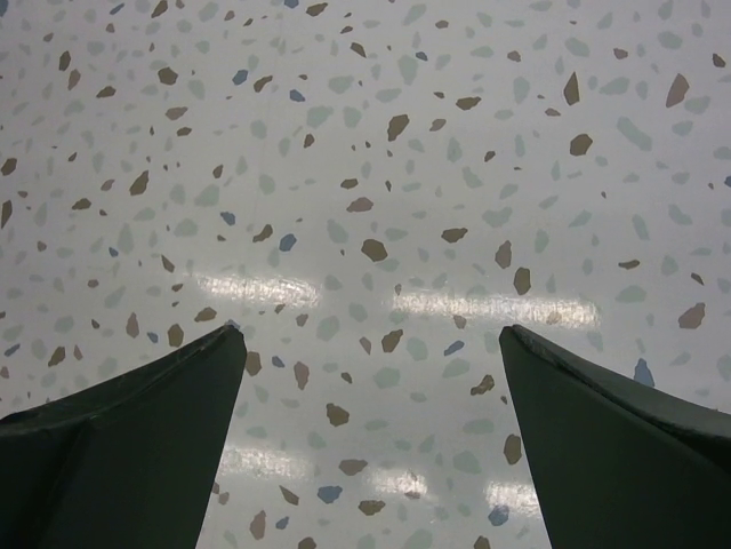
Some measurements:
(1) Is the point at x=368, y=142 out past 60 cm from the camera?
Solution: No
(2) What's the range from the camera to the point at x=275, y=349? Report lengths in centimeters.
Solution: 35.0 cm
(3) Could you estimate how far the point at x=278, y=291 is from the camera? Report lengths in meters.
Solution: 0.357 m
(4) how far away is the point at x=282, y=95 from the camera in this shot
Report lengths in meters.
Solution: 0.381 m
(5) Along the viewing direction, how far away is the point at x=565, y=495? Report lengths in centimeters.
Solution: 10.1 cm
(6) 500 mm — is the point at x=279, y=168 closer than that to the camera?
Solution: Yes
